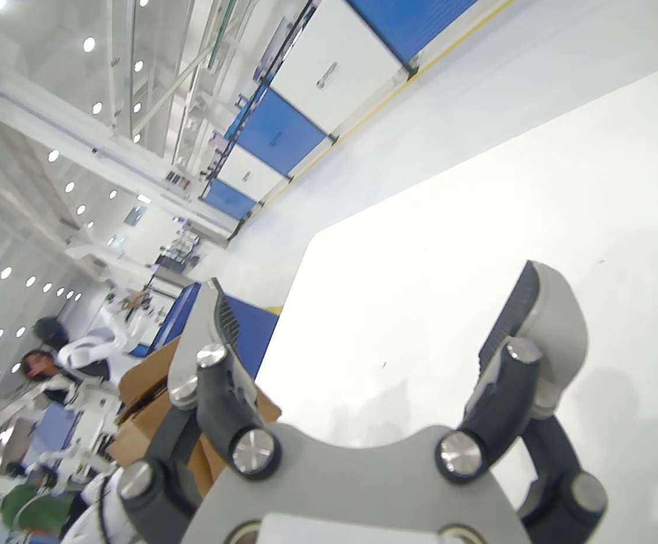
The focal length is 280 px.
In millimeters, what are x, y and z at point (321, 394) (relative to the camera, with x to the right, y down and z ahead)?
(-9, 225, 528)

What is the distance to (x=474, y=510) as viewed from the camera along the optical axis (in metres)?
0.048

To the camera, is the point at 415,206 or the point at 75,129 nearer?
the point at 415,206

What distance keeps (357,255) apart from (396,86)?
10.821 feet

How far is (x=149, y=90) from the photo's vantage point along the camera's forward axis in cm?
516.3

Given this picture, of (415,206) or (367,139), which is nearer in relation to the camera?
(415,206)

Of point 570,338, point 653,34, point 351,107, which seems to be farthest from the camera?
point 351,107

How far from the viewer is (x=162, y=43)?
4407mm

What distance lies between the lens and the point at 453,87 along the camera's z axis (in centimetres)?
209.3

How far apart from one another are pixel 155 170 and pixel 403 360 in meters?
5.930

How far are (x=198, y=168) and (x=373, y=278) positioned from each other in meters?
6.473

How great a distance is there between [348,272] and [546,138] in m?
0.434

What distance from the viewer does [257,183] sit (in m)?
5.246

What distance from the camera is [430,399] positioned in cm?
34.9

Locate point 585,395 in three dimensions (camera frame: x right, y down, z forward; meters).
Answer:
(0.228, 0.110, 0.228)

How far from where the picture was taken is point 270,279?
10.892ft

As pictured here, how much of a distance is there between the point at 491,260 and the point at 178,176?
20.600 feet

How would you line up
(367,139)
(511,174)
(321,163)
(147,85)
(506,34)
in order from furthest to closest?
1. (147,85)
2. (321,163)
3. (367,139)
4. (506,34)
5. (511,174)

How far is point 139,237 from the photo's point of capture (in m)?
6.050

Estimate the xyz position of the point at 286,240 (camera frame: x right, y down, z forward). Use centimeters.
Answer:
(-49.3, -38.9, 356.0)

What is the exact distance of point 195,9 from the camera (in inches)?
155.60

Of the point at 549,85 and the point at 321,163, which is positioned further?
the point at 321,163

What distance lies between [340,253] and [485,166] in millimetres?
388
